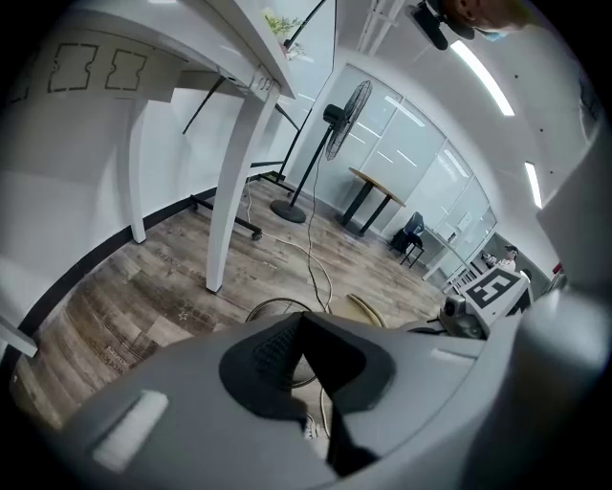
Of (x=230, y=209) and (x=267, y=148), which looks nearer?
(x=230, y=209)

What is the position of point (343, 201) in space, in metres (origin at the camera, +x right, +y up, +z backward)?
(0.775, 0.810, -2.648)

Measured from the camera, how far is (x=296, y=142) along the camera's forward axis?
2.193 meters

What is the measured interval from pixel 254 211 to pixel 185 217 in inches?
22.51

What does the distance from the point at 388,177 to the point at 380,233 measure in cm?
115.6

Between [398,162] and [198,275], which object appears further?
[398,162]

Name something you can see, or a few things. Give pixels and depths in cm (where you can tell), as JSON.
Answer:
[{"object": "standing fan", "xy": [346, 113], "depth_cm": 92.2}, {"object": "container", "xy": [369, 308]}]

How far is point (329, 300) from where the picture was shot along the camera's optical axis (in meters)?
0.841

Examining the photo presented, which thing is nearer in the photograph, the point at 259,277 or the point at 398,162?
the point at 259,277

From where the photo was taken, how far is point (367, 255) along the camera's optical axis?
170.9 centimetres

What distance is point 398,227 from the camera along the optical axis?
2.762 meters

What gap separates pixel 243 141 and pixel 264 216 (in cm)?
102.1

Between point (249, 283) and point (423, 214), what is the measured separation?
3474 mm

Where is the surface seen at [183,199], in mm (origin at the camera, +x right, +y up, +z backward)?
(-805, 297, -782)

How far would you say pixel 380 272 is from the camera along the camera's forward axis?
150.7cm

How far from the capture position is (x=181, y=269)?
0.557 metres

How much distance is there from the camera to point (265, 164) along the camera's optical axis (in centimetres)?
115.0

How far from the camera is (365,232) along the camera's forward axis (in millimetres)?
2507
